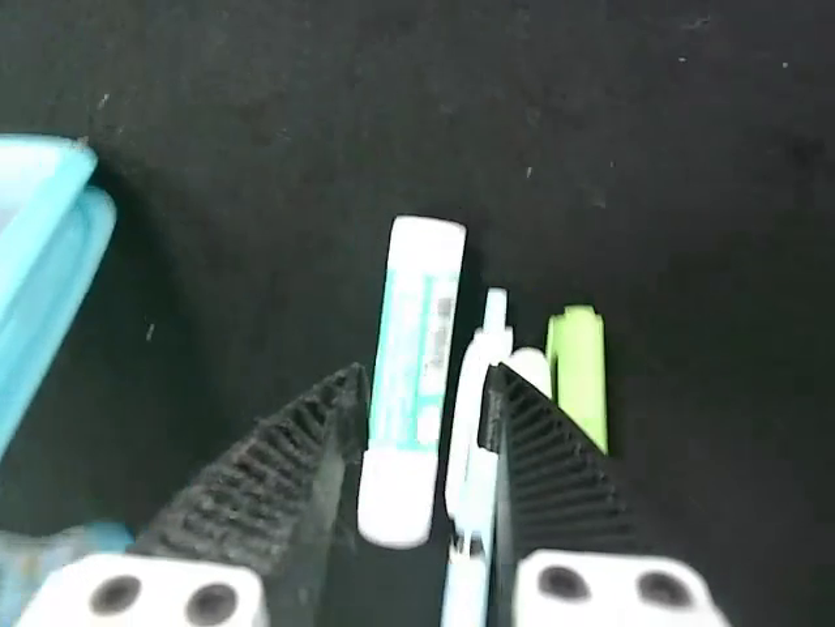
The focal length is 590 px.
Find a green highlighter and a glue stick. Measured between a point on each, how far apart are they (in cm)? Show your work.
Green highlighter: at (576, 332), depth: about 16.3 cm
Glue stick: at (424, 247), depth: about 15.7 cm
Offset in the image plane: about 4.7 cm
Depth offset = 16.3 - 15.7 = 0.6 cm
Straight-line distance = sqrt(offset in the image plane^2 + depth offset^2) = sqrt(4.7^2 + 0.6^2) = 4.7 cm
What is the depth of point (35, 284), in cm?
16.1
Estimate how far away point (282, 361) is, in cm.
17.7
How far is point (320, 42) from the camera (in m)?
0.17
